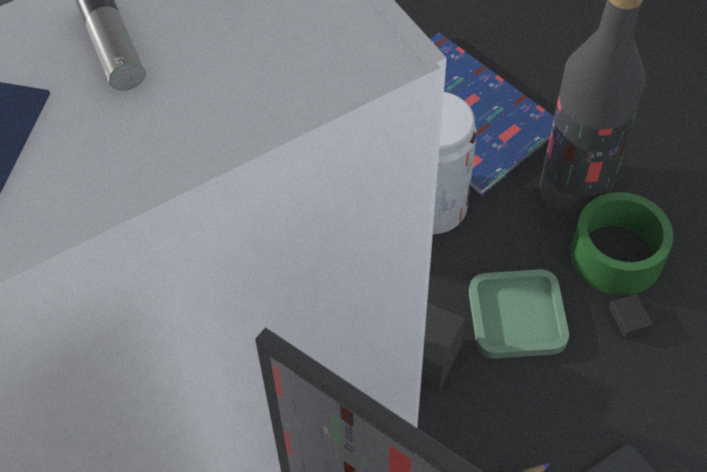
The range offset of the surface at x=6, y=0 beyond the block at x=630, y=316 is 28.1cm.
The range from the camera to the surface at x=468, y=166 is 106.1cm.
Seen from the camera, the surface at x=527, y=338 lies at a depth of 106.5cm.
